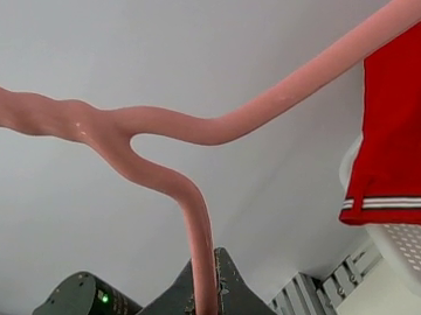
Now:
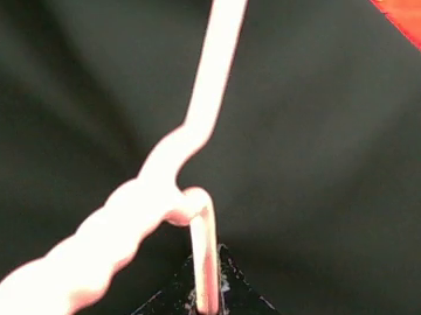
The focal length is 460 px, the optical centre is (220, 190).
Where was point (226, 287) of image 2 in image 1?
on the gripper
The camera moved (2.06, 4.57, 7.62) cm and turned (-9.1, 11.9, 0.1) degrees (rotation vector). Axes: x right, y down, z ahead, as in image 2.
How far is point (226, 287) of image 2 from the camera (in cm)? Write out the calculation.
Same point in image 1: it moves with the camera, so can't triangulate
Depth ~ 10.7 cm
